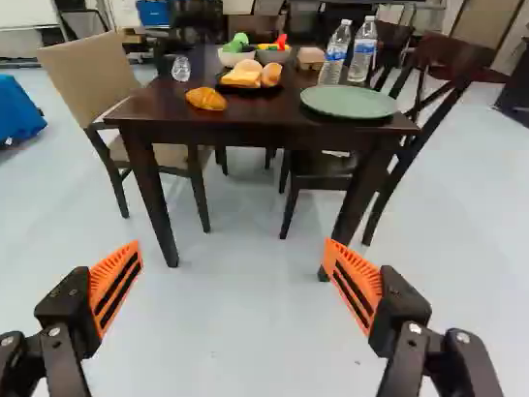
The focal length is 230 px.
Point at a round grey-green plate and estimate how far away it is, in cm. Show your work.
Position in the image: (351, 103)
Opposite edges: (301, 99), (397, 105)
Size in the image = √((397 - 301)² + (105 - 99)²) = 96 px
Real size ≈ 25.4 cm
Depth = focal length · real size / size in the image = 230 · 25.4 / 96 = 60.9 cm
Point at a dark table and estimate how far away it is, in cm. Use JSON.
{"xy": [252, 122], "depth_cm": 57.5}
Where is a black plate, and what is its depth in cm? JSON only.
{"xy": [251, 87], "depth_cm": 73.8}
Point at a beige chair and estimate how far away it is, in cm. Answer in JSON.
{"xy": [89, 76], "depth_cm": 93.0}
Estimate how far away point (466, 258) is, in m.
1.082
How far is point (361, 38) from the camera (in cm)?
74.6
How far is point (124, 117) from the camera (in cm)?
59.9
